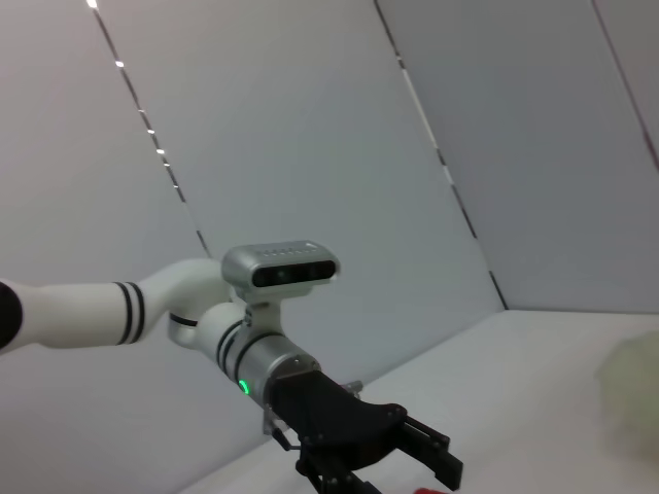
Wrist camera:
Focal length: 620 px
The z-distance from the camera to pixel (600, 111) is 26.2 inches.
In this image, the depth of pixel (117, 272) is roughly 33.7 inches.
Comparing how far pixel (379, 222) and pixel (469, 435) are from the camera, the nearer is pixel (469, 435).
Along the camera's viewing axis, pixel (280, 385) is 19.5 inches out.
